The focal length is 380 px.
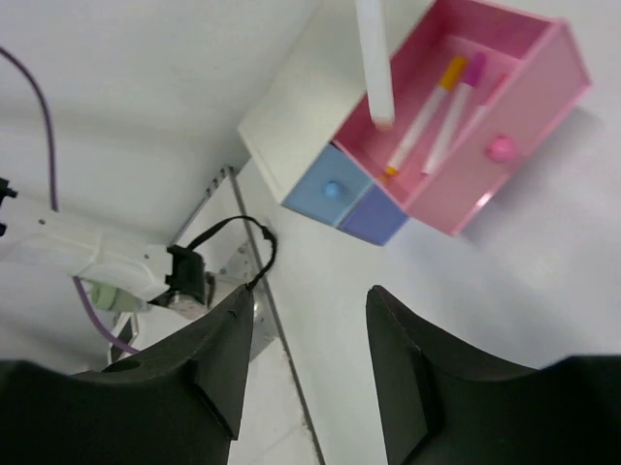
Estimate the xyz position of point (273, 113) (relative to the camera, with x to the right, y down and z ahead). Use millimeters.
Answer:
(-50, -139, 427)

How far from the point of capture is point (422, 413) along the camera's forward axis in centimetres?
7.3

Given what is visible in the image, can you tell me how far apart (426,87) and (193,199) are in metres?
0.667

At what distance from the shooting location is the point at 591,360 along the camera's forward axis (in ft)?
0.114

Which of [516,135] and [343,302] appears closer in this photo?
[516,135]

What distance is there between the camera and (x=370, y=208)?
41.8 centimetres

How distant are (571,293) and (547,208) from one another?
7.9 centimetres

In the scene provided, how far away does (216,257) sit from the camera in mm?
737

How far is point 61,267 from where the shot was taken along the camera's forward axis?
42.6cm

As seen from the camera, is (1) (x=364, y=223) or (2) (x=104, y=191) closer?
(1) (x=364, y=223)

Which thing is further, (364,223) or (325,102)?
(364,223)

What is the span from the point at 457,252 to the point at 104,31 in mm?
639

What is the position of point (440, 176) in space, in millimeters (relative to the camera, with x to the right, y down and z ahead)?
(84, -42, 263)

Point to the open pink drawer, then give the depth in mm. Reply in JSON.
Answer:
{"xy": [558, 68], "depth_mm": 245}

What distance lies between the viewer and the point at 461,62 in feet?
1.117

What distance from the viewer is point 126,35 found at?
0.624 meters

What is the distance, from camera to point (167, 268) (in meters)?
0.505

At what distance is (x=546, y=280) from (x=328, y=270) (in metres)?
0.268
